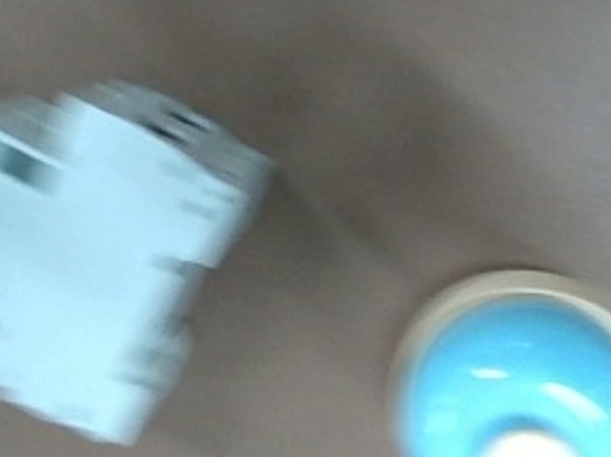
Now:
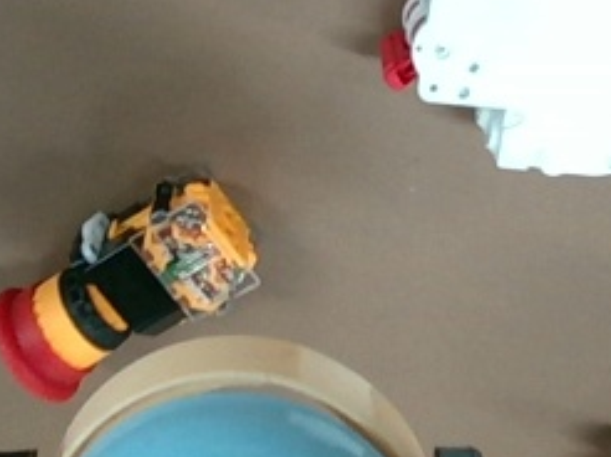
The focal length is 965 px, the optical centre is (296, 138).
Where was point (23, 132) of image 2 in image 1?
out of view
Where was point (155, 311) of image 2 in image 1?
out of view
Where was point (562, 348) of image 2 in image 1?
out of view
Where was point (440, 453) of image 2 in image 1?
on the gripper
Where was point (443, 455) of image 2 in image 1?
on the gripper
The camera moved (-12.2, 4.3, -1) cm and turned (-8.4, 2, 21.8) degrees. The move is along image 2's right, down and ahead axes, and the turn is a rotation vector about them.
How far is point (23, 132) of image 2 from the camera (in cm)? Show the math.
In image 1: out of view, so can't triangulate
Depth ≈ 28.9 cm
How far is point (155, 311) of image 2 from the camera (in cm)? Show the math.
In image 1: out of view, so can't triangulate
Depth ≈ 27.7 cm
